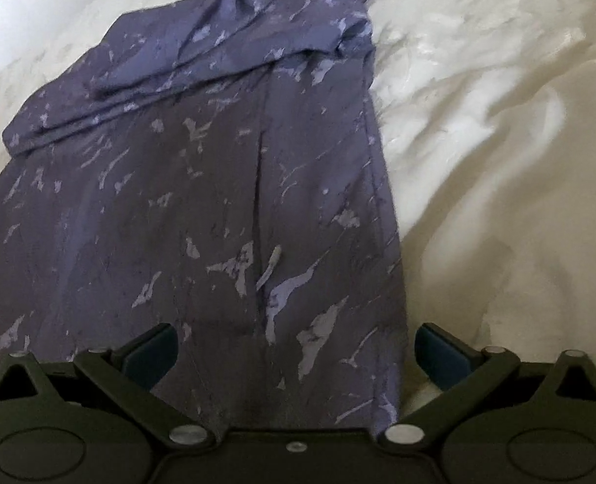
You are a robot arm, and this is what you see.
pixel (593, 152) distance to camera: 140 mm
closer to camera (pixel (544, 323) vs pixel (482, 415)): pixel (482, 415)
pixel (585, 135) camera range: 149 mm
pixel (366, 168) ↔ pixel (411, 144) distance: 37 mm
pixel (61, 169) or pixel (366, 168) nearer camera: pixel (366, 168)
